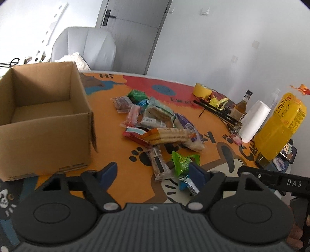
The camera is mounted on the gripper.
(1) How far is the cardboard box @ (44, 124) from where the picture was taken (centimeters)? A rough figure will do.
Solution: Approx. 11 cm
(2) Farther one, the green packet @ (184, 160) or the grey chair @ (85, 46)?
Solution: The grey chair
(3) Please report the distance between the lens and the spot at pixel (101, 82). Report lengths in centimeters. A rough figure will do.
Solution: Approx. 44 cm
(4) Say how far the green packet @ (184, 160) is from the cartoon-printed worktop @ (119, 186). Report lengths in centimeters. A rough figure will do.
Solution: Approx. 11 cm
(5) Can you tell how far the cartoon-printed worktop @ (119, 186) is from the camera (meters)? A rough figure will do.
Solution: Approx. 0.19 m
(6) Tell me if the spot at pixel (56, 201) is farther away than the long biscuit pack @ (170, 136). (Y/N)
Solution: N
